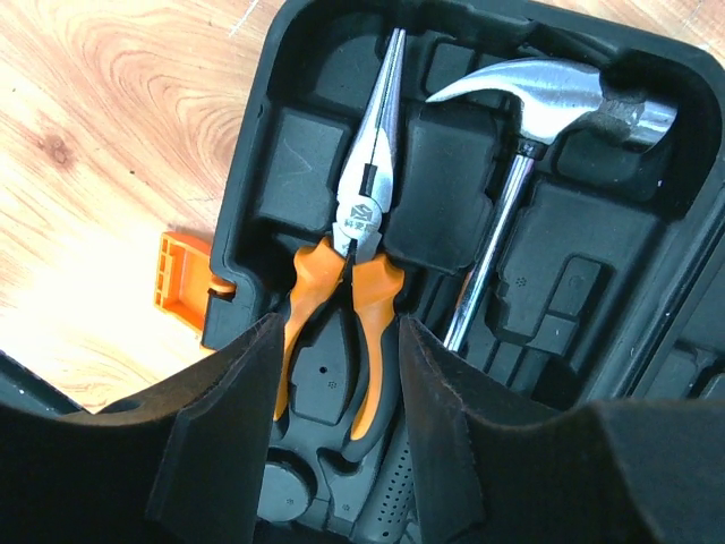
Question: If the gripper were lined up over the hammer near 562,95 but meant to reach the orange-handled pliers near 366,180, which way should it shift in the image, right or left?
Answer: left

Question: If the image were spun a whole turn in its own plane, would the hammer near 562,95 lie to the right or left of the orange-handled pliers near 366,180?
Answer: right

Question: Scanning this image left to right, as in English, would you reach the case near 590,316 before or after the centre?
Answer: after

Question: If this photo were rotated 90 degrees counterclockwise, would the case near 590,316 end up nearer the bottom or top?
Answer: top

Question: Suppose the gripper picks items starting from the bottom of the frame and working up. Which of the hammer near 562,95 or the orange-handled pliers near 366,180 does it pick second?
Answer: the hammer

